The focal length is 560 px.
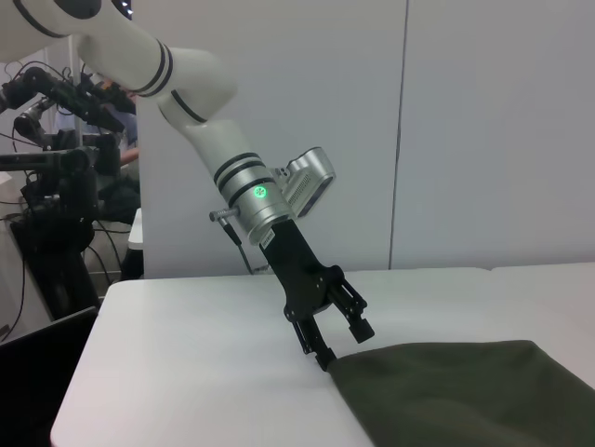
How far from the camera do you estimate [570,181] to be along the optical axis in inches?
38.00

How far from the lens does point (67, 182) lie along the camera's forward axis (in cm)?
164.7

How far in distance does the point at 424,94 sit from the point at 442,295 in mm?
315

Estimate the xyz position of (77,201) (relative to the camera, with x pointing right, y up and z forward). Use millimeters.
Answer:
(-664, 69, 1669)

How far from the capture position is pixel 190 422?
49.4cm

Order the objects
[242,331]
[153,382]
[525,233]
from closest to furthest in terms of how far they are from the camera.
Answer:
[153,382] → [242,331] → [525,233]

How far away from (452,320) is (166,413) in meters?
0.385

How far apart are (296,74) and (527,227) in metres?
0.478

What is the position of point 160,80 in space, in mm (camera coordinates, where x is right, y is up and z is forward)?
(-140, 141, 555)

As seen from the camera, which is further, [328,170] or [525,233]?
[525,233]

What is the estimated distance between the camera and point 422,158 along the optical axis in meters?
0.921

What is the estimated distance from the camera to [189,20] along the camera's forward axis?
0.807 meters

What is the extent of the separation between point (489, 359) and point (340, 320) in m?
0.196

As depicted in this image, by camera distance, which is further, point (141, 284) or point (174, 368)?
point (141, 284)

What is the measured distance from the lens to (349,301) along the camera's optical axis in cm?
54.0

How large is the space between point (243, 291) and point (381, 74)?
390mm

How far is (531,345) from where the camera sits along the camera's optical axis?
612mm

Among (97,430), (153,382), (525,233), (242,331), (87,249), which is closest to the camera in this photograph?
(97,430)

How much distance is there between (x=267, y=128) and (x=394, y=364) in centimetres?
44.0

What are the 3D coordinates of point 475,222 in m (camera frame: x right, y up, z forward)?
(0.294, 0.005, 0.966)

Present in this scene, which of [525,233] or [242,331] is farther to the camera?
[525,233]

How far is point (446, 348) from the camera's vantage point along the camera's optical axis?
2.013 feet

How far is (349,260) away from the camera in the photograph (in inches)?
37.64
